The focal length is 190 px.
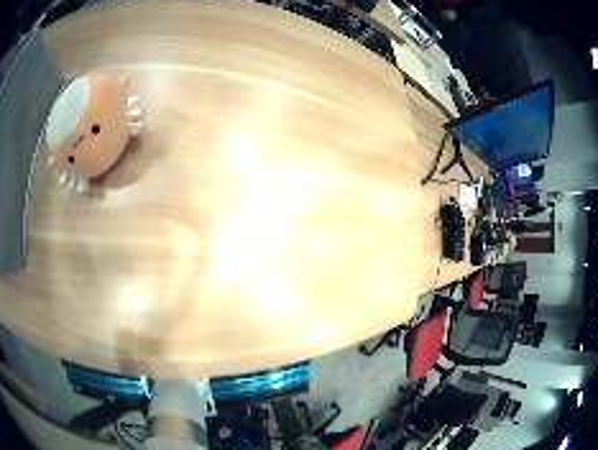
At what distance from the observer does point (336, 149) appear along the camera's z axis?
33.2 cm

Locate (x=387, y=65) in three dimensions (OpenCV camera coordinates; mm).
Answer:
(271, -474, 428)

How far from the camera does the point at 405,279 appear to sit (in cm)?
41.4

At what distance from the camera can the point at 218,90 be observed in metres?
0.241

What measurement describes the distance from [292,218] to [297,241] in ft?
0.119

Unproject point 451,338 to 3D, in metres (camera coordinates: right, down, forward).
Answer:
(1.026, 0.797, 0.976)

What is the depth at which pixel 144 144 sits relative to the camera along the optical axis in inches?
7.91

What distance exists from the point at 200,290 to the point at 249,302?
2.78 inches

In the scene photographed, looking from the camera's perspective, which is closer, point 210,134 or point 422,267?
point 210,134

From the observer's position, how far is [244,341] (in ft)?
0.854

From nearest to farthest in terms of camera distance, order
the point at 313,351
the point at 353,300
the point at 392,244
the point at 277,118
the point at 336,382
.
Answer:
the point at 277,118, the point at 313,351, the point at 353,300, the point at 392,244, the point at 336,382

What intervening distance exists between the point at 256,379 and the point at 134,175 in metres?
0.410

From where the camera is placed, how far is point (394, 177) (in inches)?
15.82

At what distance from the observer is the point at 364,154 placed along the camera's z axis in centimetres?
36.2

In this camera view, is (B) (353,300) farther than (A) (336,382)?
No

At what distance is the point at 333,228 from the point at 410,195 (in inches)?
9.75

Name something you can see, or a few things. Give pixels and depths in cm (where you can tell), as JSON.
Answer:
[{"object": "blue screen", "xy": [507, 126]}, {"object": "light wooden table", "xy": [282, 210], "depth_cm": 28.7}]

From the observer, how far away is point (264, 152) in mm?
275
